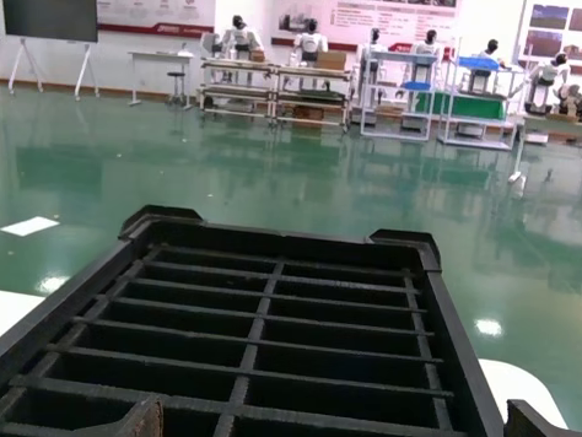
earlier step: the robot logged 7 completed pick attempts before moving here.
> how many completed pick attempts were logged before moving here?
7 completed pick attempts were logged.
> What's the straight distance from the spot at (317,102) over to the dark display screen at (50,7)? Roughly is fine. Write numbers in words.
Fourteen feet
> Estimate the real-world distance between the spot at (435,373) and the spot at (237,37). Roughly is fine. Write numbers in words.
Twenty-four feet
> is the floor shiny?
yes, it's glossy and reflects the lights.
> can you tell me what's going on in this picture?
a black slatted crate sits in the foreground of a big room with a shiny green floor, with white and black robots and workbenches lined up along the far wall.
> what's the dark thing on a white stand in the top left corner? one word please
screen
